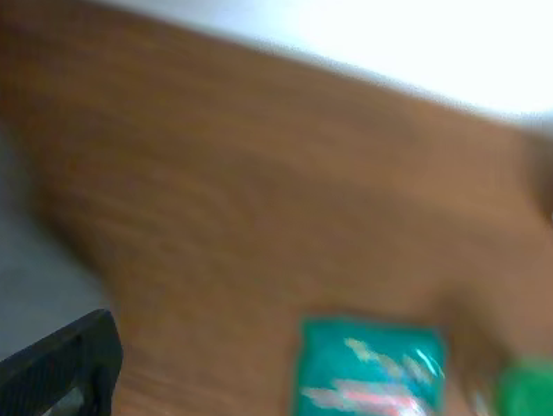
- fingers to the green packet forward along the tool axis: 9 inches.
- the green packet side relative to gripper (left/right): Right.
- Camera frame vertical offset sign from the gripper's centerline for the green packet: Down.
